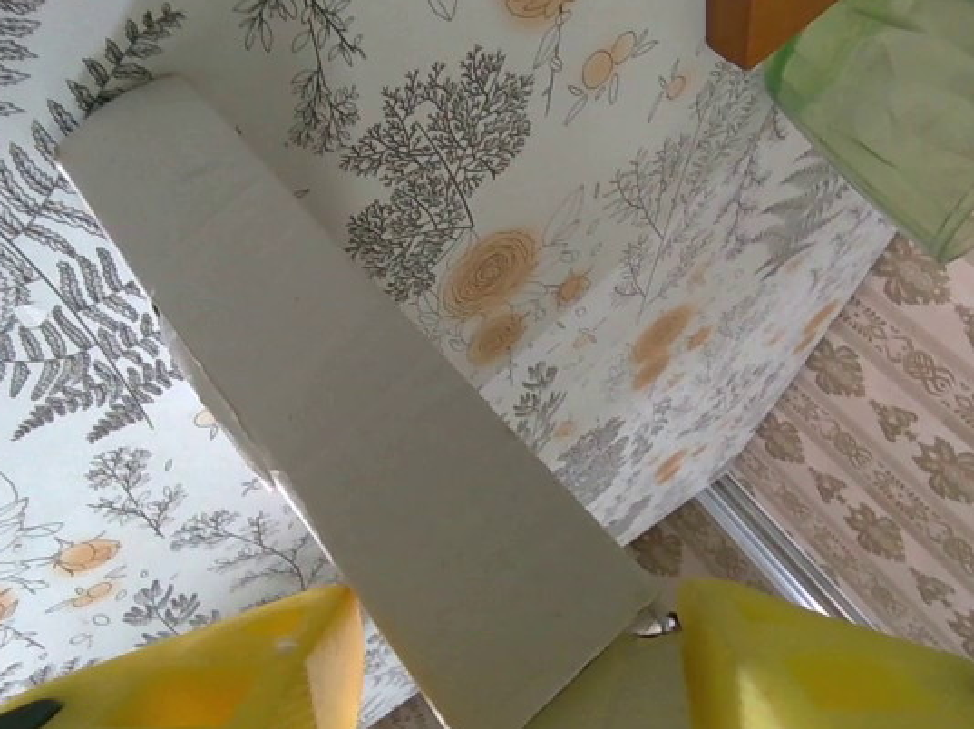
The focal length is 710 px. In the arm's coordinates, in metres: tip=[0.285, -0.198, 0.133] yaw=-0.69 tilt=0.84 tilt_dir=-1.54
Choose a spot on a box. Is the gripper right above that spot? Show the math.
Box: pixel (369, 447)
Where the gripper would land: (514, 615)
Offset right in the image ≈ -0.004 m
Offset up in the image ≈ 0.007 m
Image right, in the arm's axes = (cos(yaw), sin(yaw)) = (cos(-0.69), sin(-0.69)) = (0.771, -0.637)
Image up, in the arm's axes = (-sin(yaw), cos(yaw)) = (0.637, 0.771)
Move = offset right · image right + offset up · image up = -0.004 · (0.771, -0.637) + 0.007 · (0.637, 0.771) = (0.001, 0.008) m
Goal = tip + move = (0.285, -0.198) + (0.001, 0.008) = (0.286, -0.190) m
Length of the move = √(0.001² + 0.008²) = 0.008 m
Lined up (within 0.02 m)? 0.008 < 0.02, so yes
